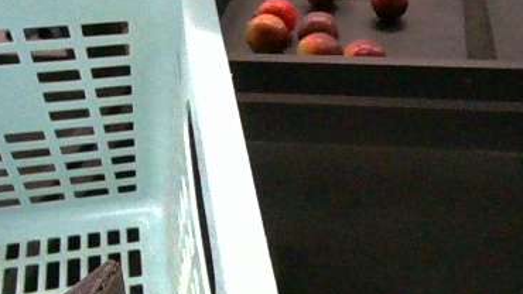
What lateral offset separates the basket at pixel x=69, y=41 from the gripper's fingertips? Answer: My estimate is 14.1 cm left.
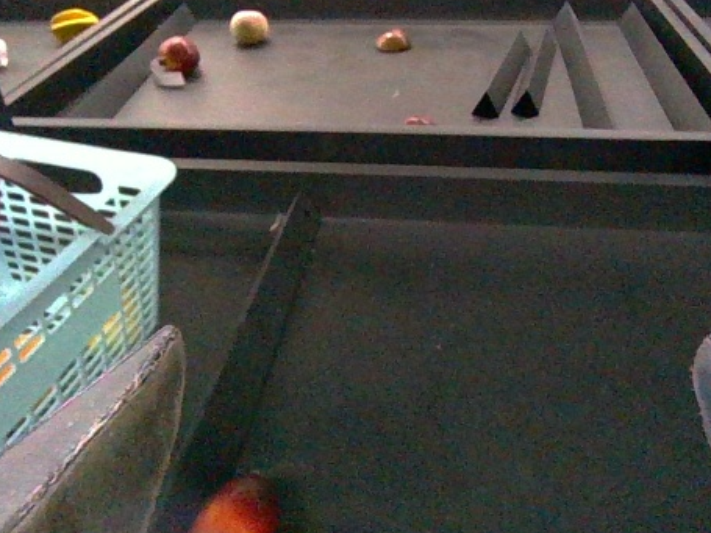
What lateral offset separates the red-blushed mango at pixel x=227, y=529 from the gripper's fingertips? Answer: My estimate is 12.1 cm left.
